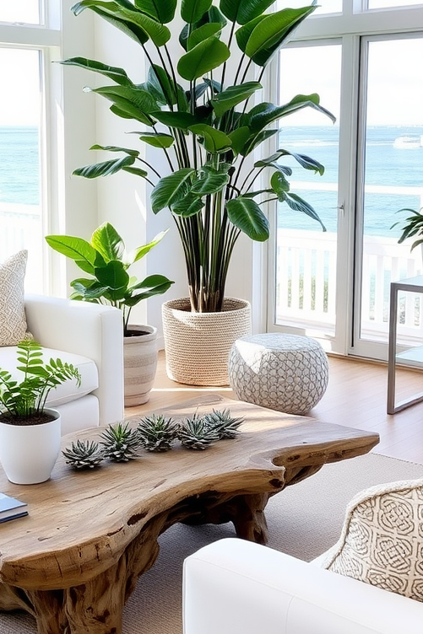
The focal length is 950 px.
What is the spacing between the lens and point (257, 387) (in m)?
4.59

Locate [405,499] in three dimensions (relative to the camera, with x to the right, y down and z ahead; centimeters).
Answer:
(31, 29, 155)

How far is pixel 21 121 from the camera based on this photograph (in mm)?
5759

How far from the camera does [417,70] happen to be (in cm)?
539

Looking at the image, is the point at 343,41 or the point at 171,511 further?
the point at 343,41

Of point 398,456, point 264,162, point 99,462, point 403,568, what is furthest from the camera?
point 264,162

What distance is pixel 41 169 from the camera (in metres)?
5.92

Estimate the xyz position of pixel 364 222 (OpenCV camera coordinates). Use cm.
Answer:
(92, -57, 577)

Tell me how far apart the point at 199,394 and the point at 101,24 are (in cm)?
250

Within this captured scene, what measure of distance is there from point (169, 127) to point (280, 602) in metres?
4.03

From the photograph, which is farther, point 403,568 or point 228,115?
point 228,115

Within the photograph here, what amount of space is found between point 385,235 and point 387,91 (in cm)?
85

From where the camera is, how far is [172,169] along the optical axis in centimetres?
545

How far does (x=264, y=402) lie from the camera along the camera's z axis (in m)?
4.60

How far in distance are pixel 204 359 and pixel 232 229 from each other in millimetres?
753

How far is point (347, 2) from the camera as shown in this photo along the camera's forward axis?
18.1 ft

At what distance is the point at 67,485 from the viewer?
2698mm

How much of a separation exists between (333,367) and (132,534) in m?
3.46

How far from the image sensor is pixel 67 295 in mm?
6020

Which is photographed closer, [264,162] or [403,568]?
[403,568]

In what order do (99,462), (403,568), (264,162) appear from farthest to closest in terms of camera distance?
(264,162), (99,462), (403,568)

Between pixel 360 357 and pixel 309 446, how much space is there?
290 centimetres

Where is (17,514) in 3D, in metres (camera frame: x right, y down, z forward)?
(-0.50, 0.51, 2.45)
